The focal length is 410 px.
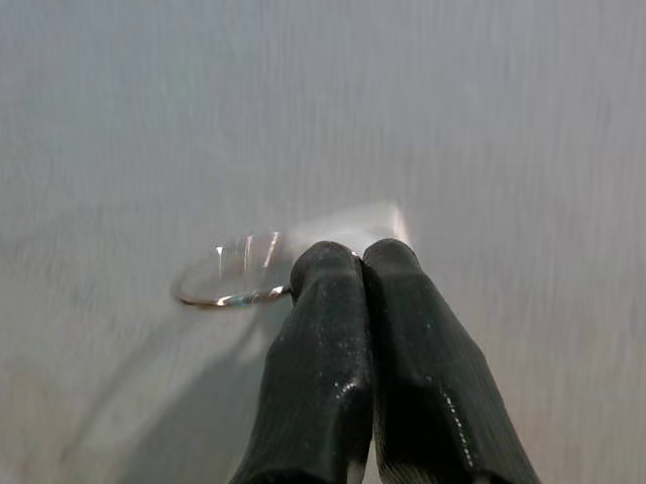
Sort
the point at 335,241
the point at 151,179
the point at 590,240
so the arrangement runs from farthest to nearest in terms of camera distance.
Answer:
the point at 151,179 → the point at 335,241 → the point at 590,240

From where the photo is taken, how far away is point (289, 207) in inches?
5.37

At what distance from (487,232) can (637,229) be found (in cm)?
3.5

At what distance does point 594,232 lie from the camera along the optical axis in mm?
105

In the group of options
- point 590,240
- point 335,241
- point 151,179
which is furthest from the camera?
point 151,179

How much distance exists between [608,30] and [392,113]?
5.7 centimetres

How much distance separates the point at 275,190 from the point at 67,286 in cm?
10.4

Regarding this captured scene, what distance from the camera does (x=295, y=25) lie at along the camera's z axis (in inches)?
5.33

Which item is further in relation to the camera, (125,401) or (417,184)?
(125,401)

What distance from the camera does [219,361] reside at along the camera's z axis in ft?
0.473

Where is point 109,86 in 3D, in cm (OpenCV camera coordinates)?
(-8.5, -6.0, 16.3)

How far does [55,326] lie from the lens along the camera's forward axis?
17.5 cm

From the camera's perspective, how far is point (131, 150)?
0.524 ft

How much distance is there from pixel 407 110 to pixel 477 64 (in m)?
0.023

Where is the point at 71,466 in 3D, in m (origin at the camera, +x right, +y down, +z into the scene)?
(-0.104, 0.096, 0.171)

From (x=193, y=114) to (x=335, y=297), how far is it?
10.9cm

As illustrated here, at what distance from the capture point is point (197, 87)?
14.9cm

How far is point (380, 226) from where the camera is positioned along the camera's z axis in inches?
4.96

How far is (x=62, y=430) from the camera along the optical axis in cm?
17.3

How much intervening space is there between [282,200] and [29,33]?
141mm

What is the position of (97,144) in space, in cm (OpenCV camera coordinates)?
(-9.1, -3.7, 16.6)

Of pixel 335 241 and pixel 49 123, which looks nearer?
pixel 335 241

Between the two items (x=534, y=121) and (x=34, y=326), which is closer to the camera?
(x=534, y=121)
